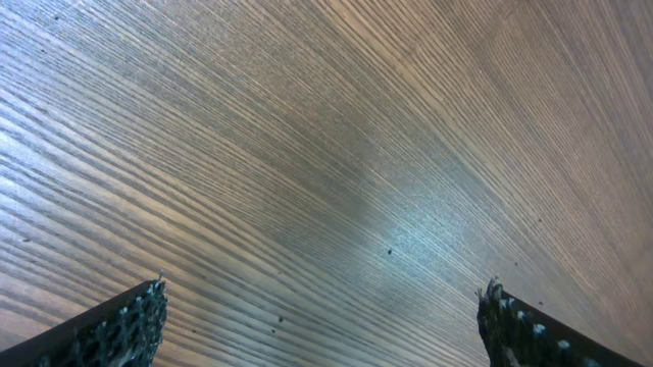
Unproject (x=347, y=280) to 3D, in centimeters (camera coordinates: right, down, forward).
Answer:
(1.5, 7.0, 24.1)

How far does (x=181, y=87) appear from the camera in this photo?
165mm

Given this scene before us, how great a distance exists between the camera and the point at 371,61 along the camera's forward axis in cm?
19.3

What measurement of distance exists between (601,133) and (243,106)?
0.296 metres

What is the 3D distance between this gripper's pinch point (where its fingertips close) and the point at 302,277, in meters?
0.136

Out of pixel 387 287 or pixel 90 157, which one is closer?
pixel 90 157

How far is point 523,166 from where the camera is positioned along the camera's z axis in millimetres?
261

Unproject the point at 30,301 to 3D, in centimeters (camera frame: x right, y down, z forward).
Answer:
(-15.9, 6.3, 17.5)

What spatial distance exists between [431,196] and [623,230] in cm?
25.5

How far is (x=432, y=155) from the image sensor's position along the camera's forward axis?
228 mm

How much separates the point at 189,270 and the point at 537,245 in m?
0.293

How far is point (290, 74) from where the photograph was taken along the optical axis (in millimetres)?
180

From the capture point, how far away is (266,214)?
0.203 m

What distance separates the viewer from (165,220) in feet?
0.604

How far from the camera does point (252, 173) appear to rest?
0.192m

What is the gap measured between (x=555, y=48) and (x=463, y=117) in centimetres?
8.6

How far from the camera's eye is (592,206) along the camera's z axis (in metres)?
0.308

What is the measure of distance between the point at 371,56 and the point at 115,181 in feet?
0.508

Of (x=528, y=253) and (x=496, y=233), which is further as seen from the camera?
(x=528, y=253)

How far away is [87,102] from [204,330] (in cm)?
15.2

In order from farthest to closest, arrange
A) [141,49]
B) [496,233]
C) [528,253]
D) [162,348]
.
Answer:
1. [528,253]
2. [496,233]
3. [162,348]
4. [141,49]

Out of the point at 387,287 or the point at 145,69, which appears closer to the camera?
the point at 145,69

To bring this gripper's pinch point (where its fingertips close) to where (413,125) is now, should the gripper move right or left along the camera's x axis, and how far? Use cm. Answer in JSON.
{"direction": "right", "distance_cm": 5.7}

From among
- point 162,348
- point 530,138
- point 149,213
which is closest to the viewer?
point 149,213

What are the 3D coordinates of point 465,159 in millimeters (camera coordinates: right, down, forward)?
(100, -18, 240)

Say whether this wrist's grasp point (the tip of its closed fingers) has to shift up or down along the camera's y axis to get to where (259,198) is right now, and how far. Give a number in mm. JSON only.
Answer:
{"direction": "up", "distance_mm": 25}

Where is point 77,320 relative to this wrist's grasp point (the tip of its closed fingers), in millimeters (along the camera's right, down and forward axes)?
(-50, -6, -28)
